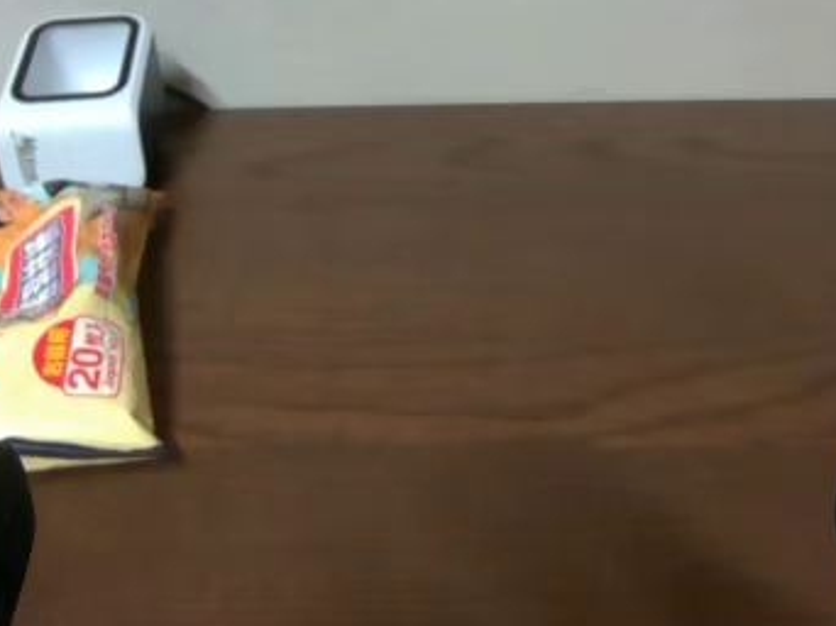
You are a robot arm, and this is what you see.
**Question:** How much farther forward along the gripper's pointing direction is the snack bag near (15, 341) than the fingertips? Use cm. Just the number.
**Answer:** 18.9

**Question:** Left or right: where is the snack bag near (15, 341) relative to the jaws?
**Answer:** left

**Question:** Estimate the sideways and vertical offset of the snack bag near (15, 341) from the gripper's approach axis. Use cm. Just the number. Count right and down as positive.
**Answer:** (-16.0, 9.8)

